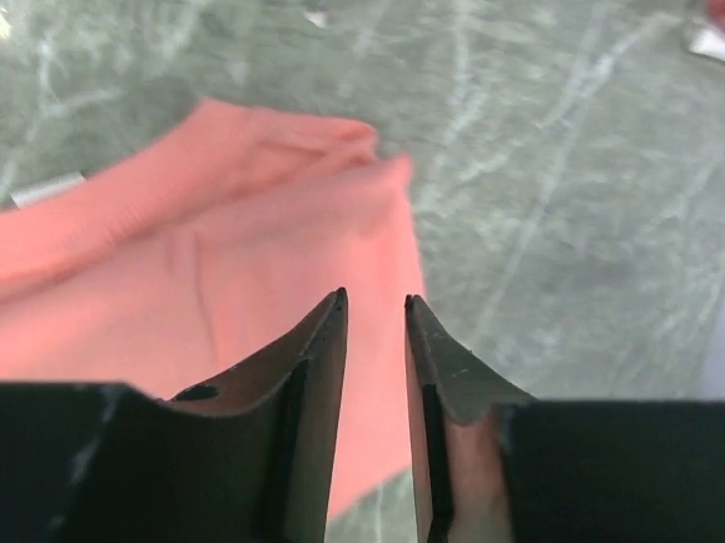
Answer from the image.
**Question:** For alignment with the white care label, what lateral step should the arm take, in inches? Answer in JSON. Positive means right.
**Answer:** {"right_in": -5.4}

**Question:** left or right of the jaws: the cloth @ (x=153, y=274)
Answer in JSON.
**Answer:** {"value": "left"}

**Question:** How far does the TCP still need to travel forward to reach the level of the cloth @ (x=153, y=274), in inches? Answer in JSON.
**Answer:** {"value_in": 1.5}

